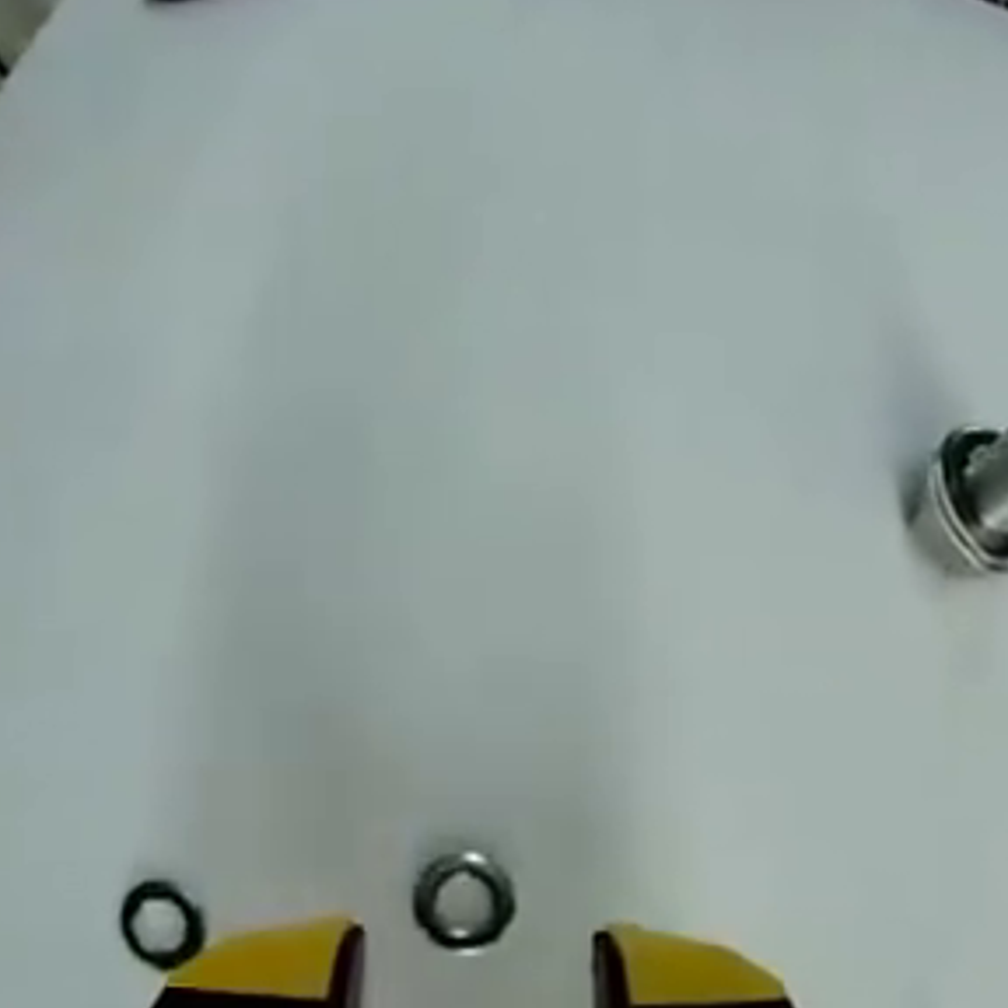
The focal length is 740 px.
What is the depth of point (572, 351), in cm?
16.7
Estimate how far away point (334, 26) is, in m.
0.216
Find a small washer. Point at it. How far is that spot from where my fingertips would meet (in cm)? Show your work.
Where the fingertips would meet: pixel (469, 951), depth ≈ 12.5 cm
Small washer: pixel (456, 873), depth ≈ 13.6 cm
Forward = object depth − fingertip depth = 13.6 − 12.5 = 1.1 cm
Right of the fingertips ≈ -0.2 cm
Down from the fingertips ≈ -1.2 cm
Total distance = √(forward² + right² + down²) = √(1.1² + (-0.2)² + (-1.2)²) = 1.6 cm
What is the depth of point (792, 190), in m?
0.185
